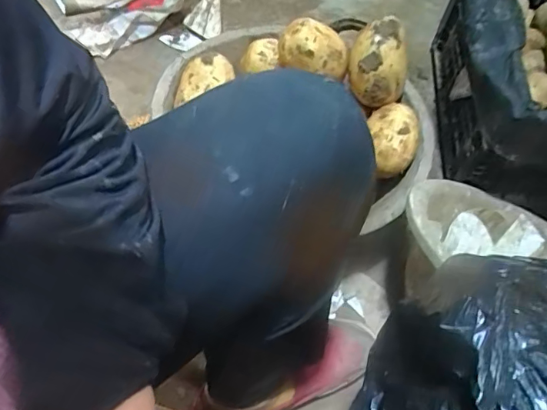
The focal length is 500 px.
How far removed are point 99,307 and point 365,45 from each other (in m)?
0.545

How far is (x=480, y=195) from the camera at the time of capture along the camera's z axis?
0.685 metres

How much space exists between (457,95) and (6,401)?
29.98 inches

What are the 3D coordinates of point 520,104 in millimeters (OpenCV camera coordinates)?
(286, -117, 582)

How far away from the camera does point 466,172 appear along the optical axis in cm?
69.7

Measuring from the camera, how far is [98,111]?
0.853 feet

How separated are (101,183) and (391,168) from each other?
48.1 cm

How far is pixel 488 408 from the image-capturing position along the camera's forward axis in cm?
24.0

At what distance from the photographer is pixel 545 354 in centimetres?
27.7

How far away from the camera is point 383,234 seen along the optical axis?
636 millimetres

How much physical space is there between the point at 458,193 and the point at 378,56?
211 mm

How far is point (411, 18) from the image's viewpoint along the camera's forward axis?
1100mm

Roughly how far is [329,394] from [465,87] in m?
0.508

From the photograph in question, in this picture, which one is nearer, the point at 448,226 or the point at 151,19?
the point at 448,226

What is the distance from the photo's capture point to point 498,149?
61.7 cm

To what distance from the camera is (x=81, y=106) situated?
24.9 cm

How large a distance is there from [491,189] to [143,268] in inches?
23.83

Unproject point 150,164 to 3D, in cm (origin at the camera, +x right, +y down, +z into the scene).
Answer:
(-7.0, -2.3, 28.9)

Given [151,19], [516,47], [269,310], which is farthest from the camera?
[151,19]

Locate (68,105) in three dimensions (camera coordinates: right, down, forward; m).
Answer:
(-0.098, -0.048, 0.242)

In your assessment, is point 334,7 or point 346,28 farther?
point 334,7

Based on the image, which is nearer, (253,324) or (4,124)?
(4,124)

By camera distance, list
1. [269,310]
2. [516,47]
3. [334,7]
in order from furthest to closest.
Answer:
[334,7]
[516,47]
[269,310]
